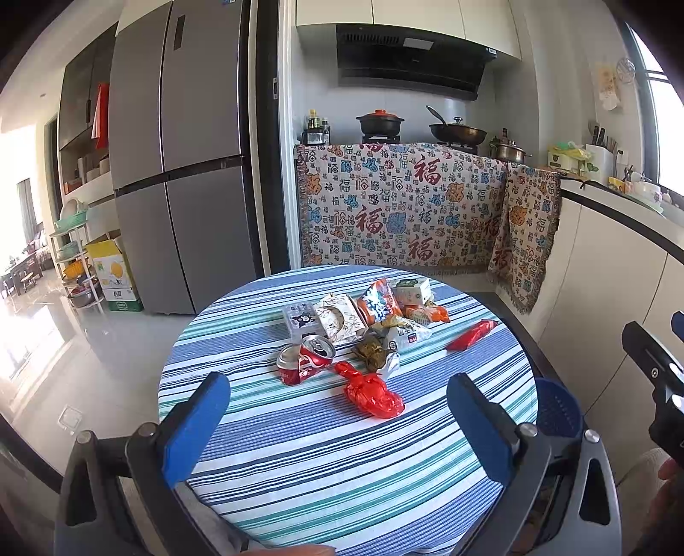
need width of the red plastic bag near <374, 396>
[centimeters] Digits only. 4.8
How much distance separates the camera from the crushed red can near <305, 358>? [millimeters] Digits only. 355
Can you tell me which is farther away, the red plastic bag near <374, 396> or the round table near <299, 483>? red plastic bag
